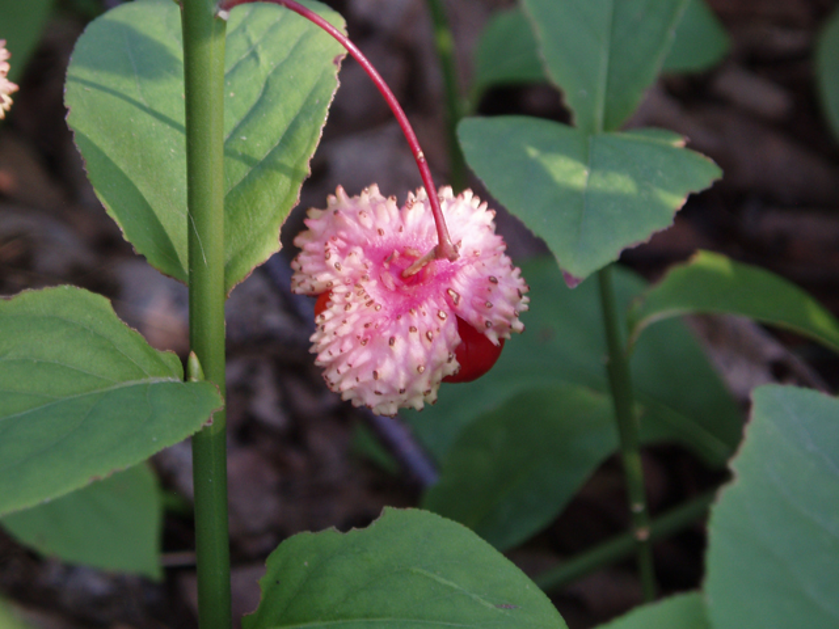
<question>Give me the width of the green stem located at x=627, y=430, please. [cm] Leave out the unit.</question>
<answer>0.2</answer>
